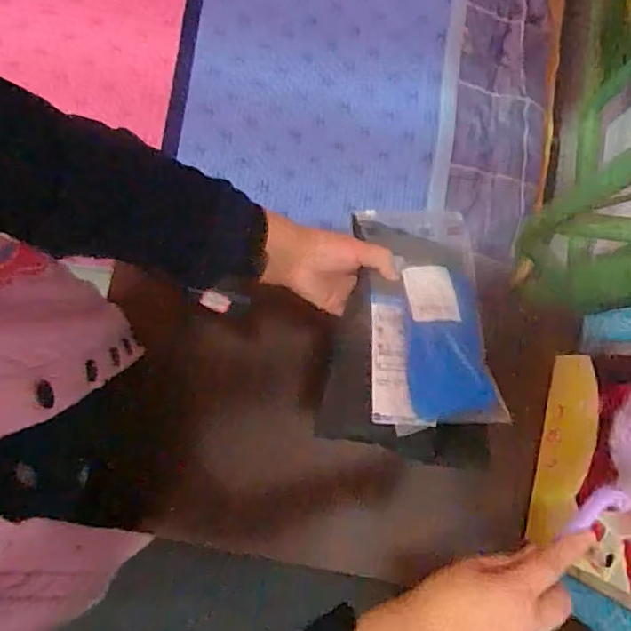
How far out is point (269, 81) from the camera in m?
0.996

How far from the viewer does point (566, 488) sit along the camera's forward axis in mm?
720

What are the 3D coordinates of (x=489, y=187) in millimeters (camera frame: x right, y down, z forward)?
(291, -215, 948)

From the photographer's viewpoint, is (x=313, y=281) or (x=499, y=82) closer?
(x=313, y=281)

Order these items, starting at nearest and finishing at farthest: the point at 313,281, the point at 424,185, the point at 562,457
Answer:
the point at 313,281, the point at 562,457, the point at 424,185

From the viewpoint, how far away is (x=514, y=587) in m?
0.432

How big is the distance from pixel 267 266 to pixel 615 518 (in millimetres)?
455

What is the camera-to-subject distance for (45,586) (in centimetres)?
34.2

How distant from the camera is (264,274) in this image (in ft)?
1.839

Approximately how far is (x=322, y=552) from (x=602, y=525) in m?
0.348

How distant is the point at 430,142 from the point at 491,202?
0.144m

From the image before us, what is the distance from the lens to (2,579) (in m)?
0.313

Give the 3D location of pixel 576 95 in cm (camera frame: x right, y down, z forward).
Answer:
(45.8, -38.6, 99.5)

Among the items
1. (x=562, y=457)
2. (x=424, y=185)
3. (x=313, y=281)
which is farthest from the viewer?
(x=424, y=185)

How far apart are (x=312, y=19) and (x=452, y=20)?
25.2 centimetres

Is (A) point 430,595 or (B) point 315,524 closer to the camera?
(A) point 430,595

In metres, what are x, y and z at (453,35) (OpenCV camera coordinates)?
(0.245, -0.495, 1.003)

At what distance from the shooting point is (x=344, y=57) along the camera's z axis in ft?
3.302

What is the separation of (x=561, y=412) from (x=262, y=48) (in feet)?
2.574

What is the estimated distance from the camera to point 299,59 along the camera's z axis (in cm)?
100.9

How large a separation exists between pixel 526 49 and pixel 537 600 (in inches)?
36.88

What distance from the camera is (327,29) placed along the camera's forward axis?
102.5cm

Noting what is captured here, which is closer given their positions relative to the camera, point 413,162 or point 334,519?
point 334,519
